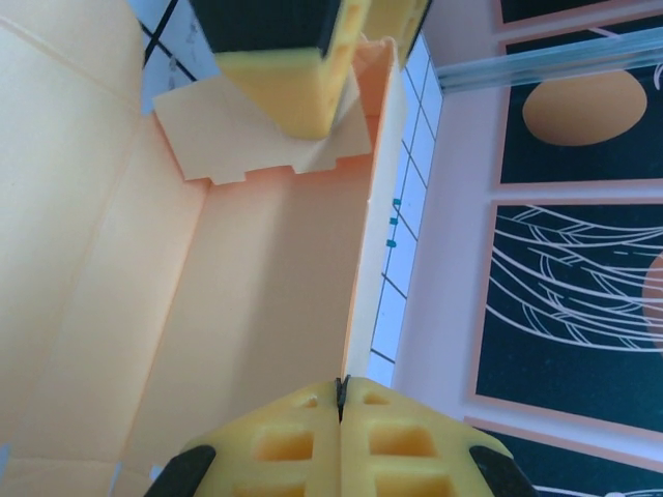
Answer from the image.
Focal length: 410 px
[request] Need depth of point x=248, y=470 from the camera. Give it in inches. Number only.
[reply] 2.3
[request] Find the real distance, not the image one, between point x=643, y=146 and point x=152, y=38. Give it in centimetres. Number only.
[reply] 69.0
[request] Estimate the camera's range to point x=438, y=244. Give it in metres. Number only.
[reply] 0.692
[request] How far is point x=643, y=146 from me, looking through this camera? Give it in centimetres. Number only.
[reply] 61.3
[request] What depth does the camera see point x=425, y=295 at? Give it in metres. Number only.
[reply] 0.661
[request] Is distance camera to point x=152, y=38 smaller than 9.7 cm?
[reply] No
